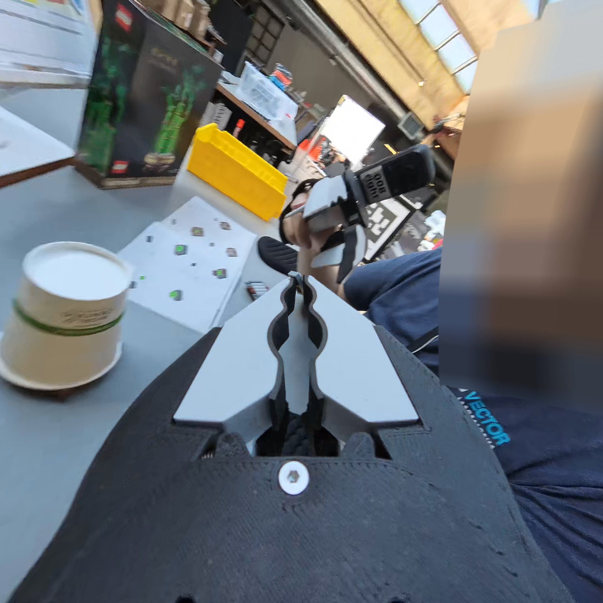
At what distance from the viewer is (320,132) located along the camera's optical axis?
424.7 centimetres

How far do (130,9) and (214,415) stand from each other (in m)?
0.517

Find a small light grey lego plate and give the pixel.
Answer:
(296, 274)

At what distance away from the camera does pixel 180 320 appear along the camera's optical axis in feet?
1.218

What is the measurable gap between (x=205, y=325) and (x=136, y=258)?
0.493 ft

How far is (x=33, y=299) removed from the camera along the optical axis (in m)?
0.176

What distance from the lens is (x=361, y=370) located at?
78 millimetres

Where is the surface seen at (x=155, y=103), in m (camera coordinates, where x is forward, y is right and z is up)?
(0.415, -0.239, 0.324)

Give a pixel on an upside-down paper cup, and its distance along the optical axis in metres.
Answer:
[68, 313], 0.184 metres

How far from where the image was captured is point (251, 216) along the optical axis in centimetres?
75.9

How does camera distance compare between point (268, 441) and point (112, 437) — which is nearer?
point (112, 437)

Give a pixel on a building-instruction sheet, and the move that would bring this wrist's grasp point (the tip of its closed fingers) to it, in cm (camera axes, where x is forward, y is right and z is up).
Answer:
(189, 258), offset (30.6, -20.3, 6.5)

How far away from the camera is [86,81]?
377 millimetres

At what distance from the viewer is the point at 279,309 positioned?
105 mm

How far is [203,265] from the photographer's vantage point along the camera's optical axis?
0.469 m

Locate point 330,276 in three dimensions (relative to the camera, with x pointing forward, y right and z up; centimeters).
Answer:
(46.7, 5.4, 4.6)

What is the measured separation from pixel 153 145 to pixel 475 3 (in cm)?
504.4

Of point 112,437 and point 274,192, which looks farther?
point 274,192

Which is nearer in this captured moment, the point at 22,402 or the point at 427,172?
the point at 22,402

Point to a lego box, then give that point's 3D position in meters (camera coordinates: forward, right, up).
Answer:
(140, 98), at (0.387, -0.246, 0.311)

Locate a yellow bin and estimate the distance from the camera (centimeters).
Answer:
(235, 169), 69.9 centimeters

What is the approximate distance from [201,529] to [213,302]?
414 mm
